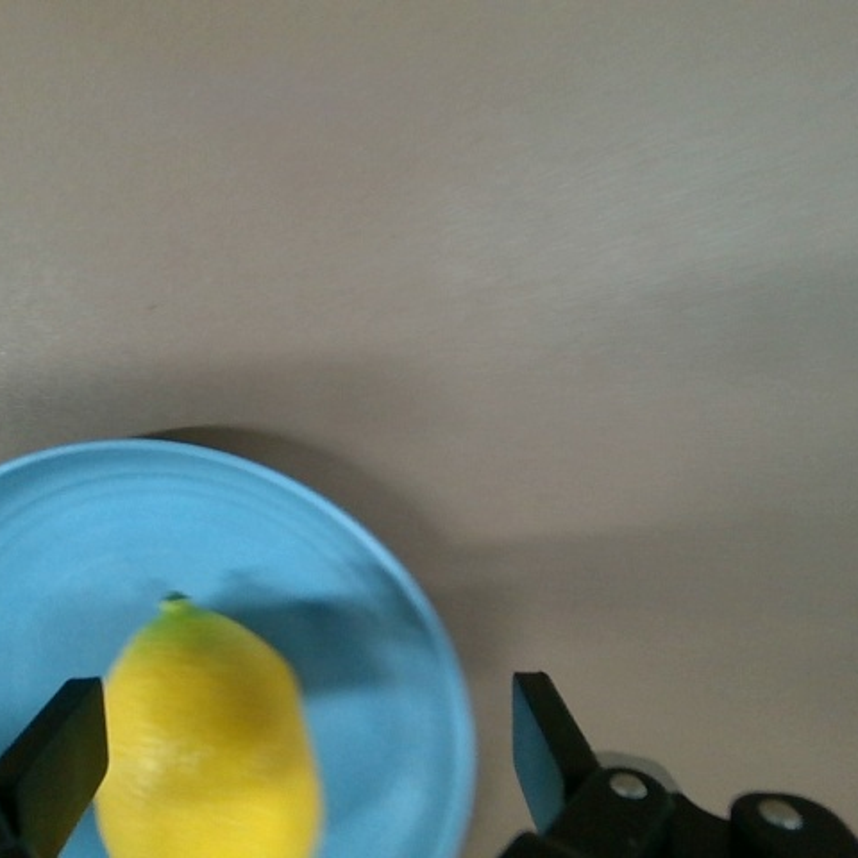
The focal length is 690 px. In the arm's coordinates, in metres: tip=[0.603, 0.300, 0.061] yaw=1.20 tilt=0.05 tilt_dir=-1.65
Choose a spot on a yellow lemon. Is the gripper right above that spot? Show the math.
Yellow lemon: at (208, 739)
Going straight down, the gripper lands at: (328, 600)
Offset right in the picture ≈ -0.028 m
Offset up in the picture ≈ -0.022 m
Picture right, in the arm's axes = (cos(yaw), sin(yaw)) = (cos(1.20), sin(1.20)) = (0.362, 0.932)
Picture up, in the arm's axes = (-sin(yaw), cos(yaw)) = (-0.932, 0.362)
Move = offset right * picture right + offset up * picture up = -0.028 * (0.362, 0.932) + (-0.022) * (-0.932, 0.362) = (0.010, -0.034) m
Goal = tip + move = (0.603, 0.300) + (0.010, -0.034) = (0.613, 0.266) m
Length of the move = sqrt(0.010^2 + (-0.034)^2) = 0.035 m
Lined up (within 0.02 m)? 0.035 >= 0.02, so no
